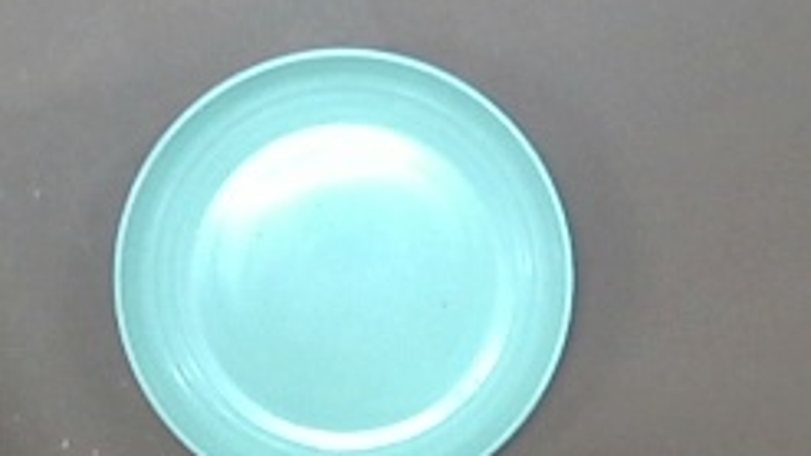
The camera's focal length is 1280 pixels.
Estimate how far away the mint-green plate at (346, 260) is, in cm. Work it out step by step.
Actual size: about 19.9 cm
Opposite edges: (116, 278), (572, 278)
Size in the image = 572 - 116 = 456 px
Distance = focal length * actual size / size in the image = 1280 * 19.9 / 456 = 55.9 cm
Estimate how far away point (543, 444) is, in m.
0.581
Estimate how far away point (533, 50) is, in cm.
56.5
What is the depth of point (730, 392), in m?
0.577
